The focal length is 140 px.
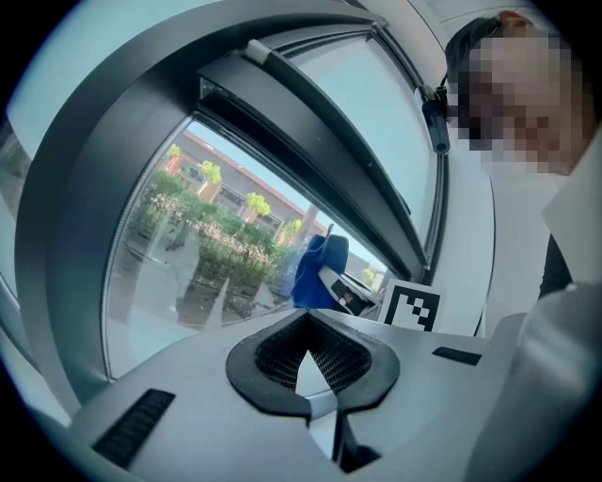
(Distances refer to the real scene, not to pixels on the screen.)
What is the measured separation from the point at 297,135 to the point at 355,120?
23.2 centimetres

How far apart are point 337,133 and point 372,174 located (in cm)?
9.8

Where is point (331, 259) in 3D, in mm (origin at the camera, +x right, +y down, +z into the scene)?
(46, 32, 237)

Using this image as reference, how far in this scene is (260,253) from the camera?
27.8 cm

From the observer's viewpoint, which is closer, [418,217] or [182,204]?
[182,204]

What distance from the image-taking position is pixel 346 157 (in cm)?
20.3

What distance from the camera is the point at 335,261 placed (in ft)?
0.775

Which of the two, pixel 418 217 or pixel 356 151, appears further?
pixel 418 217

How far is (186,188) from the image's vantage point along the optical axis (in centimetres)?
18.3

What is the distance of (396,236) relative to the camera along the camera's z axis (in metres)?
0.319

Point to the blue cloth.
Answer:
[315,271]

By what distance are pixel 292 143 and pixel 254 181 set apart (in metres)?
0.106

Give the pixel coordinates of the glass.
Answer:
[187,244]

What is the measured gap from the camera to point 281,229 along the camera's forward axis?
0.288 metres

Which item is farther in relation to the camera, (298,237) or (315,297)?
(298,237)

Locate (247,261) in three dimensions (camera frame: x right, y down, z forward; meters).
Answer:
(-0.112, 0.041, 0.269)

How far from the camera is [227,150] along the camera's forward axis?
0.653 ft

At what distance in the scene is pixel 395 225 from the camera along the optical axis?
31.0 centimetres

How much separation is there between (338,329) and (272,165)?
247 mm
